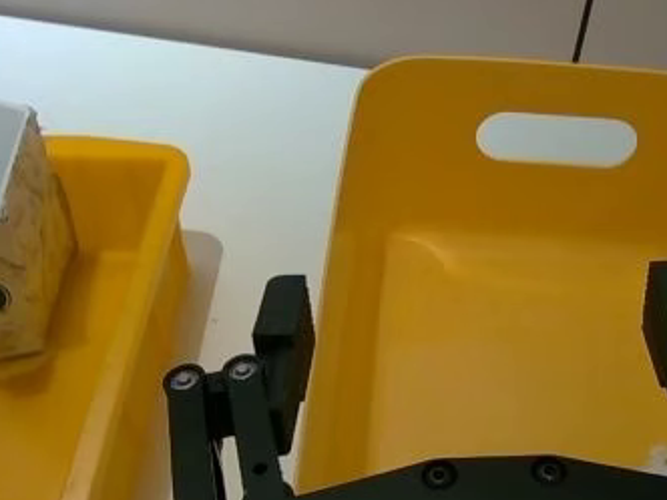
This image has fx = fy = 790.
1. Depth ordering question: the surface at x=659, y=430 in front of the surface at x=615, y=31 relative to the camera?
yes
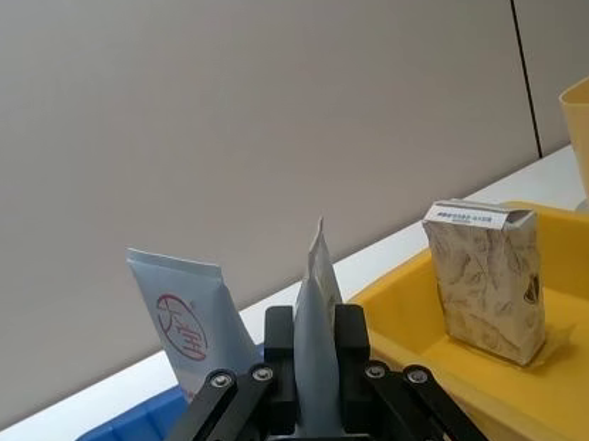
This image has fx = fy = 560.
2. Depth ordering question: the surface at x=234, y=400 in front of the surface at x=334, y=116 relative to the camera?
yes
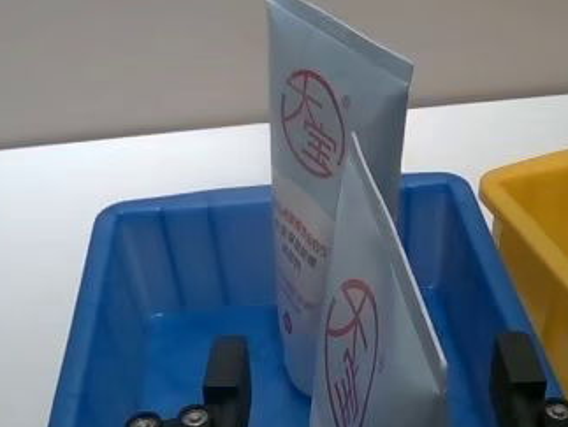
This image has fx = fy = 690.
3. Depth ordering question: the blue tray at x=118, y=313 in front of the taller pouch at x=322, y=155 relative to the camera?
no
